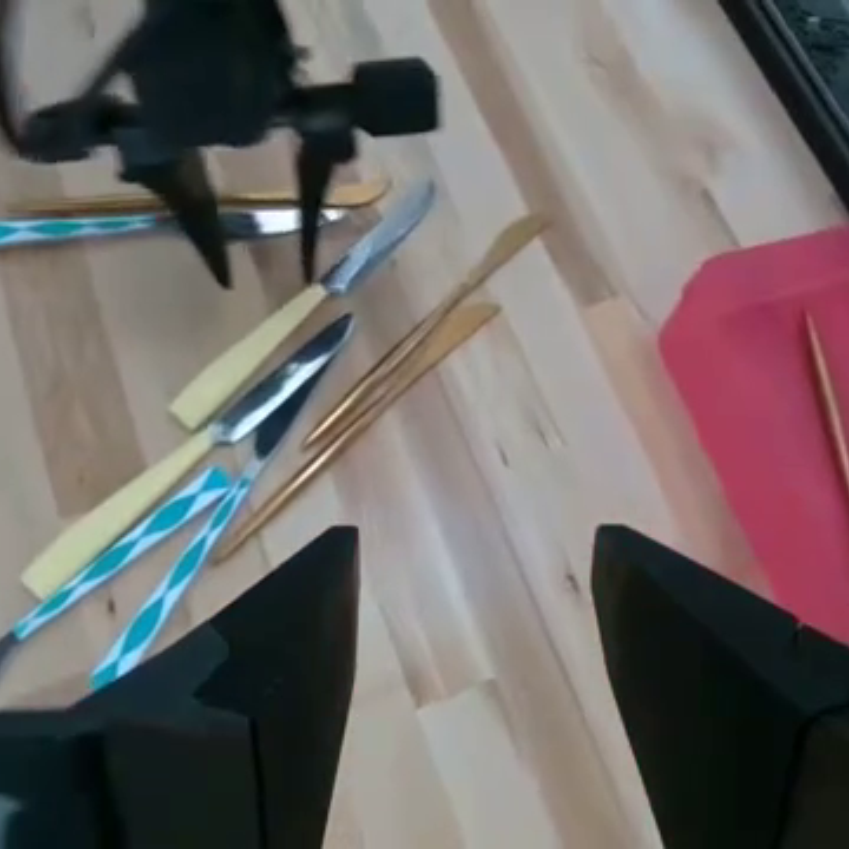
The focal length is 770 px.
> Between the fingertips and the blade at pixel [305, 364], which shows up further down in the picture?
The fingertips are further down in the picture.
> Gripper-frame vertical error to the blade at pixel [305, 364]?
Move the gripper 6.0 centimetres down.
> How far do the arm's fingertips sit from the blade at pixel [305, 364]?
My estimate: 32.7 centimetres.
